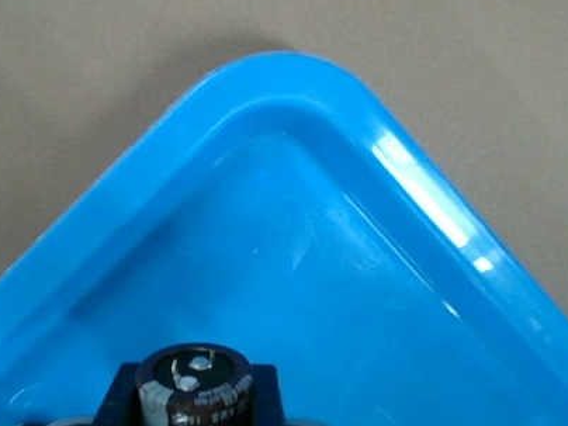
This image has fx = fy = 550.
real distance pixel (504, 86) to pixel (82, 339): 7 in
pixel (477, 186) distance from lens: 8 in
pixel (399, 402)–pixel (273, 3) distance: 6 in
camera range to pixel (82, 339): 7 in
